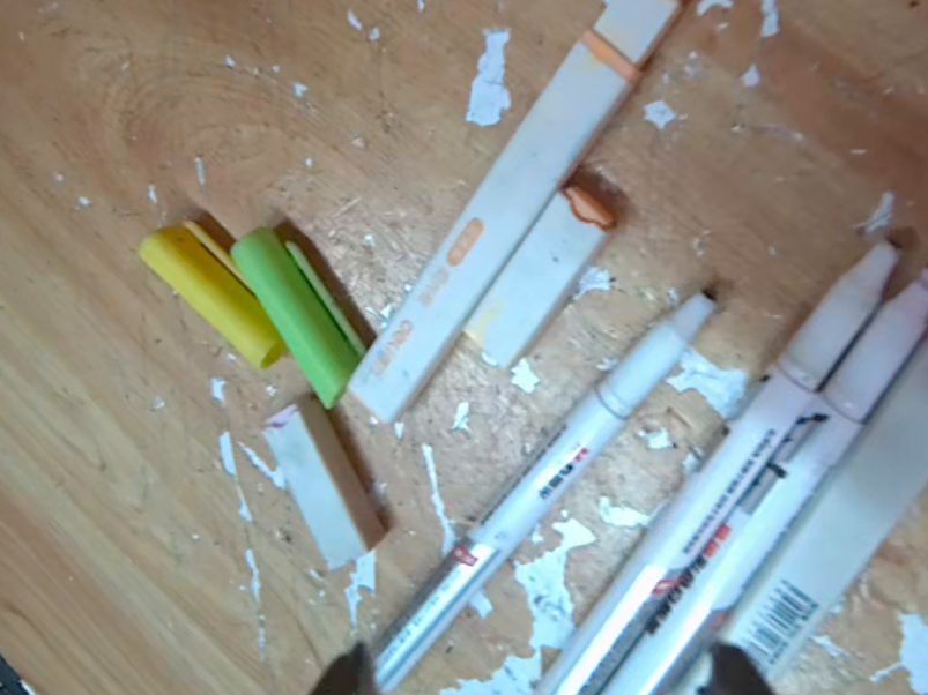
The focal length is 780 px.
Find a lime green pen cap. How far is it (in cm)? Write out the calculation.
Position in the image: (275, 266)
Edges: (254, 232), (347, 382)
Span in pixels = √((347 - 254)² + (382 - 232)²) = 176 px
Real span ≈ 4.0 cm
Depth = focal length · real span / span in pixels = 780 · 4.0 / 176 = 17.7 cm
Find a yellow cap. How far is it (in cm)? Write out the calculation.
Position in the image: (190, 261)
Edges: (157, 231), (284, 352)
Span in pixels = √((284 - 157)² + (352 - 231)²) = 175 px
Real span ≈ 4.2 cm
Depth = focal length · real span / span in pixels = 780 · 4.2 / 175 = 18.7 cm
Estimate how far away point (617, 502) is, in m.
0.172
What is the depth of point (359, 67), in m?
0.179
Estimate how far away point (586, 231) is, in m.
0.158
